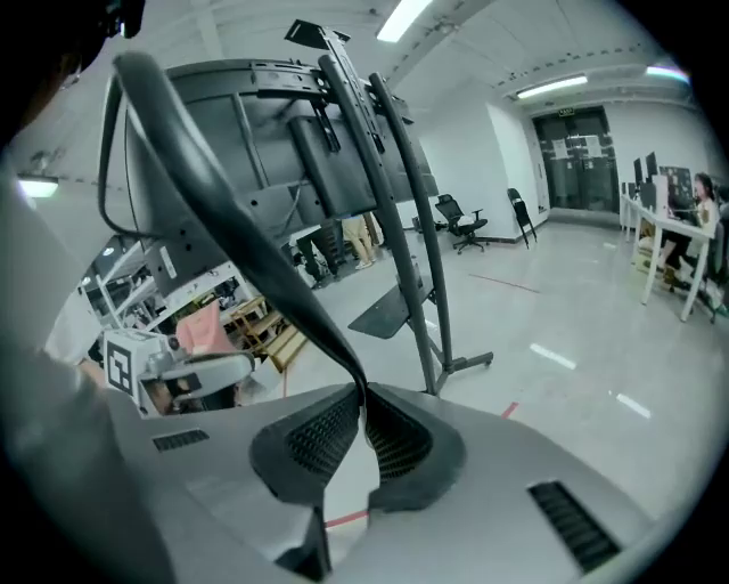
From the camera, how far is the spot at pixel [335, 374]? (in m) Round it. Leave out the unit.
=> 1.32
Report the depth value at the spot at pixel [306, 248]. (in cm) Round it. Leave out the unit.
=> 229
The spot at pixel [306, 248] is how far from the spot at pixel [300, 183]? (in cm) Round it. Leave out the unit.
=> 207
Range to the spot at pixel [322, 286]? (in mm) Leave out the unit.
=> 2519
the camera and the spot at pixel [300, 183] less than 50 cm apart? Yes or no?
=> yes
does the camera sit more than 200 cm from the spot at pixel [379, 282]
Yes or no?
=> yes
